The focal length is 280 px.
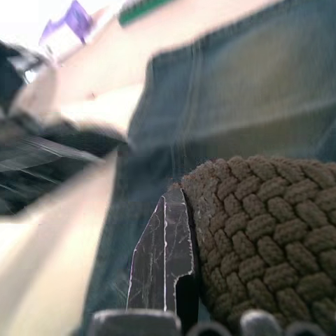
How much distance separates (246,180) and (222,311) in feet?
0.10

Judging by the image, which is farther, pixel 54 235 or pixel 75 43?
pixel 75 43

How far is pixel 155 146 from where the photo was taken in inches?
10.17

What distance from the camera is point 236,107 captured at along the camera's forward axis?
225 mm

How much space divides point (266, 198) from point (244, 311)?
25 mm

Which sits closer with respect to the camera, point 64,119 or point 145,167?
point 64,119

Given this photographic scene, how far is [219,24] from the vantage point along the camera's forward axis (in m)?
0.31

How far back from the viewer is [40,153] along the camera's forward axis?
0.471ft

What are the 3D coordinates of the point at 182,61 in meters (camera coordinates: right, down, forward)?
(0.016, -0.120, 0.309)

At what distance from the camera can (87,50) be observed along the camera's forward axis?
1.802 ft

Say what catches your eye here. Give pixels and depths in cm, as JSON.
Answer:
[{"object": "braided belt", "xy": [285, 239], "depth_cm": 6.0}]

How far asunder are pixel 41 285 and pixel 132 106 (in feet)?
0.69

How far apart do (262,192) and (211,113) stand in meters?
0.18

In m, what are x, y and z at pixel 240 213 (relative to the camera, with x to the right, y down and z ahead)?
(0.018, 0.011, 0.066)

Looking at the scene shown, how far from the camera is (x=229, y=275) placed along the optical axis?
0.06 m

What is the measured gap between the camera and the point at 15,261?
298 mm

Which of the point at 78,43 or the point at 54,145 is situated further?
the point at 78,43

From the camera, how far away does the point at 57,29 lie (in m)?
0.55
